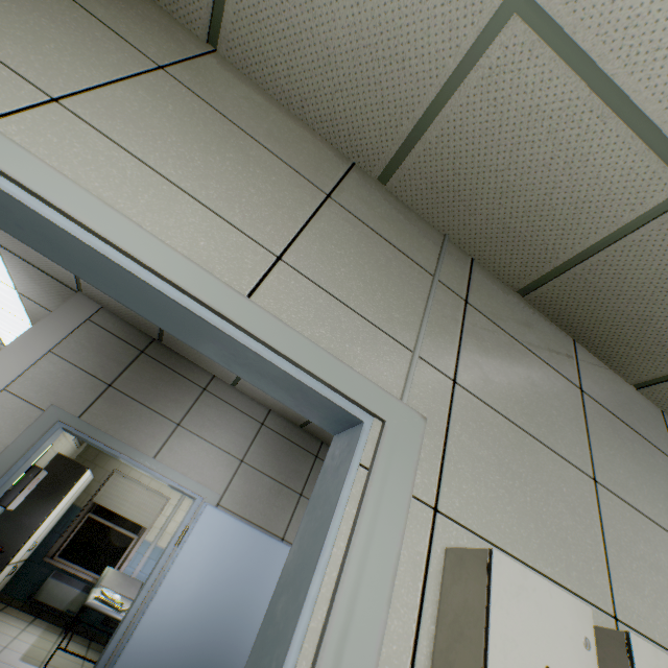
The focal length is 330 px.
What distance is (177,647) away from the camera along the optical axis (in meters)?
2.80

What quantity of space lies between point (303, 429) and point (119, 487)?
5.37 m

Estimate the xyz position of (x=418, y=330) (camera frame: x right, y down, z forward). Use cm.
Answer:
(34, -1, 135)

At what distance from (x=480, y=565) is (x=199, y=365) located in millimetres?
3798

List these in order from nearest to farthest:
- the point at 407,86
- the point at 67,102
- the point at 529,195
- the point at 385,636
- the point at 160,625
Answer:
1. the point at 385,636
2. the point at 67,102
3. the point at 407,86
4. the point at 529,195
5. the point at 160,625

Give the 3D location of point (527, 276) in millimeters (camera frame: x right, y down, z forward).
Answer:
(1050, -314, 1811)

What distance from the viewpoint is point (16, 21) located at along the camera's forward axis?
1.09 m

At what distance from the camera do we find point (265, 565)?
3328 mm

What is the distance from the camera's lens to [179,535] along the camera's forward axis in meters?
3.24

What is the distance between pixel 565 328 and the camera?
196 centimetres

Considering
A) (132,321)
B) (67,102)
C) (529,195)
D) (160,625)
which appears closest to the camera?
(67,102)

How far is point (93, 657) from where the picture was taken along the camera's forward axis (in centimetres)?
530

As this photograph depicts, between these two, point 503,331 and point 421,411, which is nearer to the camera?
point 421,411

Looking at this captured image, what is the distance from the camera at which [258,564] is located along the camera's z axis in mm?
3309

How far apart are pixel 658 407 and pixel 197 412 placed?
4.03 m

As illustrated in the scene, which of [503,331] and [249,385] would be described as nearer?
[503,331]

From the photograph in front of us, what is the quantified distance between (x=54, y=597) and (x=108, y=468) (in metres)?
2.20

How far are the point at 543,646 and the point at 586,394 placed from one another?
1358 millimetres

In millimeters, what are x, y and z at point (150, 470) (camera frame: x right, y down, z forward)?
(-1850, 1376, 3373)

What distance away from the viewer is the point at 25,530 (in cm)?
513

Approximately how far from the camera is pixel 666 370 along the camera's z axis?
192 cm

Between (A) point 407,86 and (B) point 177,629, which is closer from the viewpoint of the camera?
(A) point 407,86

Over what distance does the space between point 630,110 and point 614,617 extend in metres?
1.81
